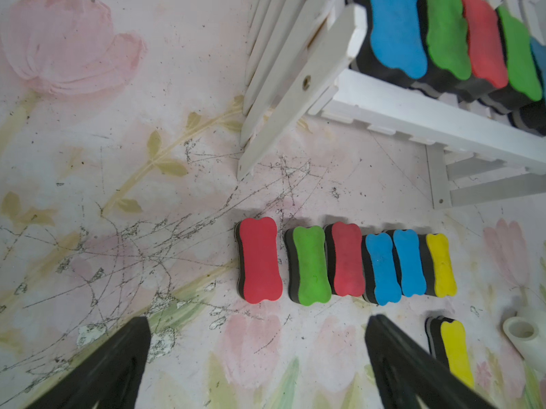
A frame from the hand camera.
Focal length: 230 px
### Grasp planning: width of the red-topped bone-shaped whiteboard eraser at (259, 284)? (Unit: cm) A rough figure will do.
My estimate is 4 cm.

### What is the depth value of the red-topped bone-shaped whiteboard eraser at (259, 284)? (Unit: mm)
Roughly 206 mm from the viewpoint.

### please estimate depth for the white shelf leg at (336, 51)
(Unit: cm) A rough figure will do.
It's 9 cm away.

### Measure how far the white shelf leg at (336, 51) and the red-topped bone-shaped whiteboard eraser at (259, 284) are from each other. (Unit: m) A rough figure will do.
It comes to 0.17 m.

